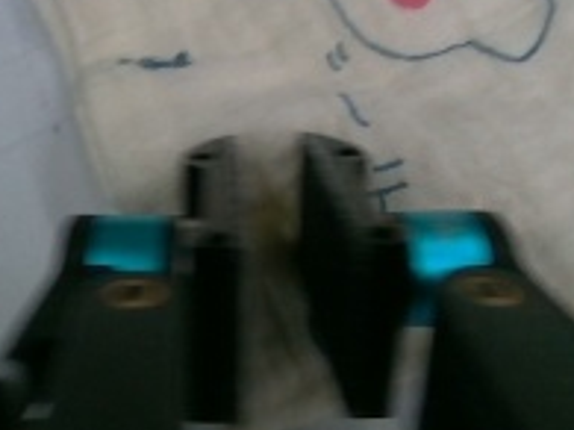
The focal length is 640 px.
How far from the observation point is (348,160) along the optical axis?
92mm

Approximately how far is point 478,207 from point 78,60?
8.4 centimetres

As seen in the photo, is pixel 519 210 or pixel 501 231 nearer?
pixel 501 231

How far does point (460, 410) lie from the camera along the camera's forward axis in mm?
66

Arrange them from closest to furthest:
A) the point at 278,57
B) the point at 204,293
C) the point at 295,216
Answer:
1. the point at 204,293
2. the point at 295,216
3. the point at 278,57

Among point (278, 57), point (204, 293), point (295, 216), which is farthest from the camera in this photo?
point (278, 57)

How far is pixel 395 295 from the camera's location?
77 mm

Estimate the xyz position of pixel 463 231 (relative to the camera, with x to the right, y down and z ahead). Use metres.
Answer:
(0.021, 0.002, 0.080)

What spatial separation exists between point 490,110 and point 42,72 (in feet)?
0.296

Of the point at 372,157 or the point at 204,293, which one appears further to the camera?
the point at 372,157

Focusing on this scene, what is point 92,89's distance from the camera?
0.126 m

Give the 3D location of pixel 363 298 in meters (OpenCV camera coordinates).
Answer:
(0.008, 0.009, 0.076)

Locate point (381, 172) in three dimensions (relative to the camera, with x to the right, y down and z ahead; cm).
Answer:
(1.6, -0.8, 11.7)

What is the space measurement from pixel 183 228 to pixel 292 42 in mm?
63

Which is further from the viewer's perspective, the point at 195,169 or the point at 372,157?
the point at 372,157

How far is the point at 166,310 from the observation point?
0.064 metres

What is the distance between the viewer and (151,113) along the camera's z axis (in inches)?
4.36

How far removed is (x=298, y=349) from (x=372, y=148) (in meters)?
0.044

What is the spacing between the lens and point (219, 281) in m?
0.075

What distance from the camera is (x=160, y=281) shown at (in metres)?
0.069

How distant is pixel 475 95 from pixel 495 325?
0.224 ft

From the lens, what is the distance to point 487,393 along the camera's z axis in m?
0.061

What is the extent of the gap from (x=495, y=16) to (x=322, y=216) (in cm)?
6.9
